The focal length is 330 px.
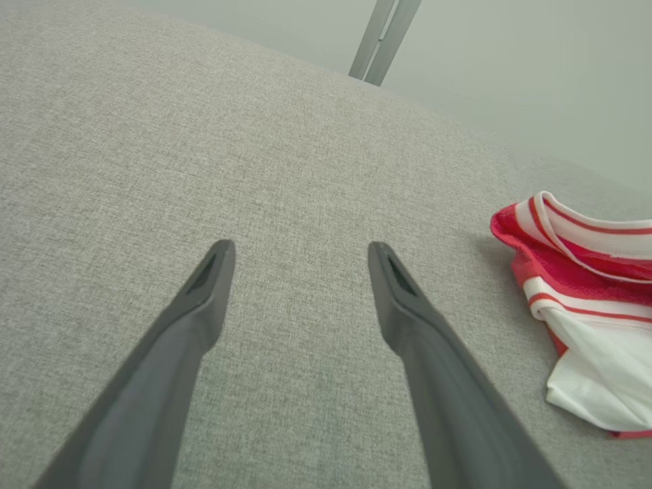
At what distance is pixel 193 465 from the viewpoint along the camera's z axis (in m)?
0.117

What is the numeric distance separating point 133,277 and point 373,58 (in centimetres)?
71.2

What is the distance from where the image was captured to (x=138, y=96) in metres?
0.219

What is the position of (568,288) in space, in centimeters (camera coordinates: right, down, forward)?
(13.9, 2.5, 20.2)

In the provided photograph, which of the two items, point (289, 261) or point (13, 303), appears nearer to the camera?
point (13, 303)

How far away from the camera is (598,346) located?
18.1 cm

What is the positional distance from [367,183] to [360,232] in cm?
5.0

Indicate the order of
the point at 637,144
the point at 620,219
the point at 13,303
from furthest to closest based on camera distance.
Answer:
the point at 637,144, the point at 620,219, the point at 13,303

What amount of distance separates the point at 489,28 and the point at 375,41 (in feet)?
0.715

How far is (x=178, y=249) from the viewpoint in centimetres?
15.8

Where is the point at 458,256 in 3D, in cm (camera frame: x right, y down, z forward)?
(8.6, 0.7, 22.5)

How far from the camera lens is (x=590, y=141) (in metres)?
0.832

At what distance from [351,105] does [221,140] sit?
15.7 cm

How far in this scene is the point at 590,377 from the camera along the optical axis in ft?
0.607

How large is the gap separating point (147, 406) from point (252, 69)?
1.052 ft

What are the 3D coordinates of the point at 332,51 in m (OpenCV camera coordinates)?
(0.015, -0.404, 0.681)

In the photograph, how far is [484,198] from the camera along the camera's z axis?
0.282 meters

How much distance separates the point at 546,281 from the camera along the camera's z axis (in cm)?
19.8

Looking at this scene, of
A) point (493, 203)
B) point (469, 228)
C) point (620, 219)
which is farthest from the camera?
point (620, 219)

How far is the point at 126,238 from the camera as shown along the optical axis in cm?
15.2

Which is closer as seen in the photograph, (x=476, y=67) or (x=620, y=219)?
(x=620, y=219)

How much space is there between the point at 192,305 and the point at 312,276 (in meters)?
0.103

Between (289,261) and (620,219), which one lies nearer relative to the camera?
(289,261)
